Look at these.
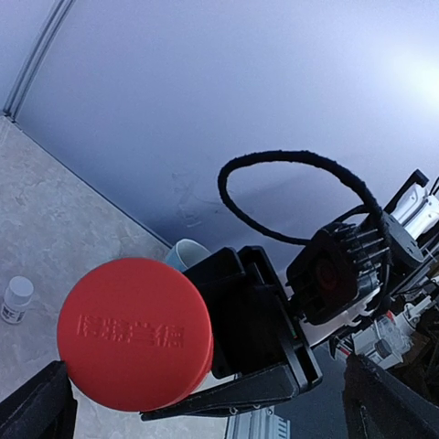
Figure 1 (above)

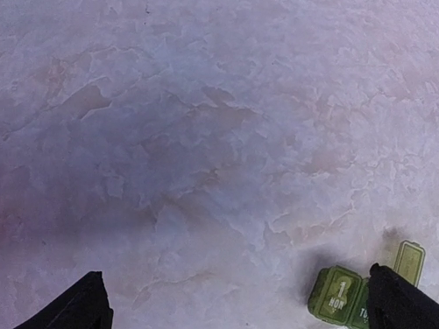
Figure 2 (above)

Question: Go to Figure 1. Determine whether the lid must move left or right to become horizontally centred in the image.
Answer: right

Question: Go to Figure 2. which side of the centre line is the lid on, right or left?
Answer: right

